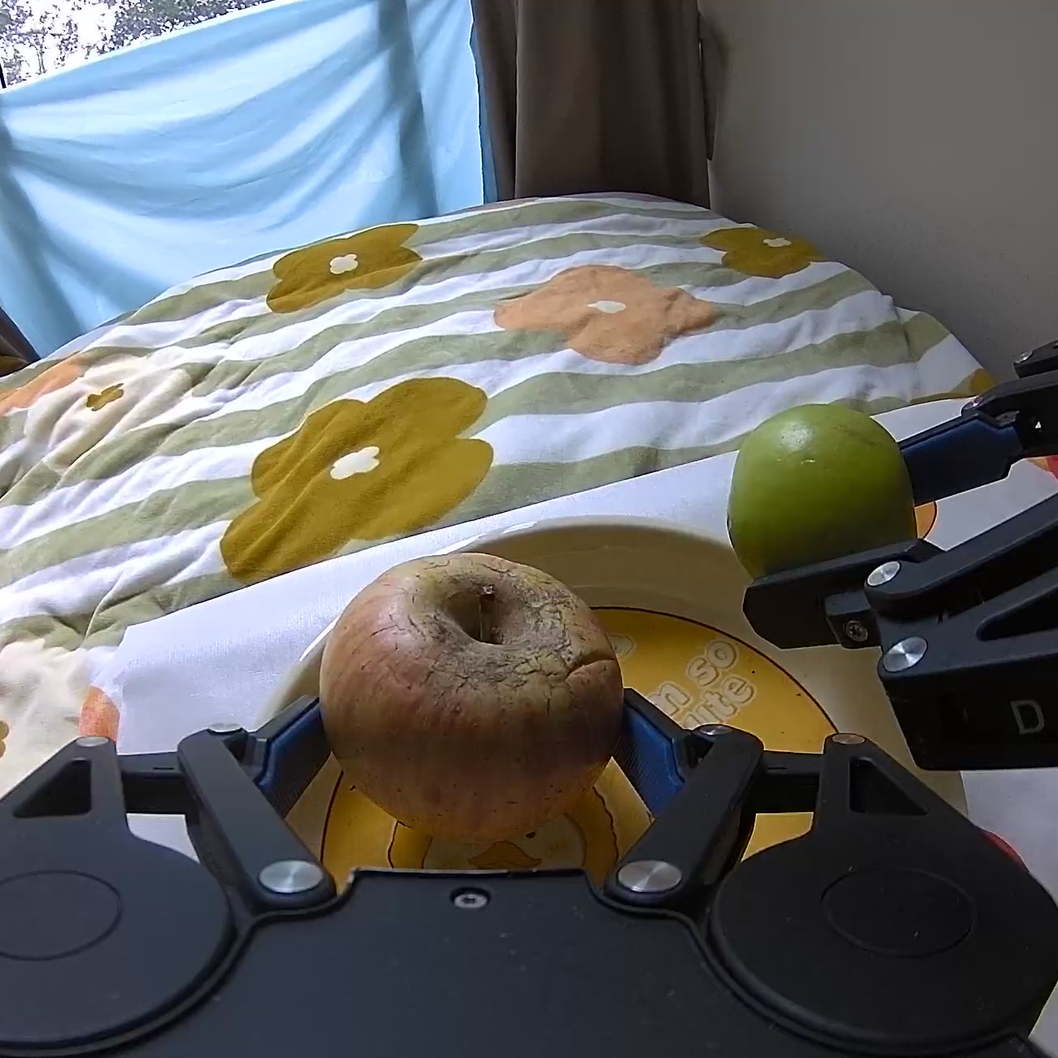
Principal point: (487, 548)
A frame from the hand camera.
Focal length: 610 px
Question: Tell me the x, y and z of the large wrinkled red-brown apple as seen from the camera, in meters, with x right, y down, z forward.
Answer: (0.000, 0.023, 0.117)

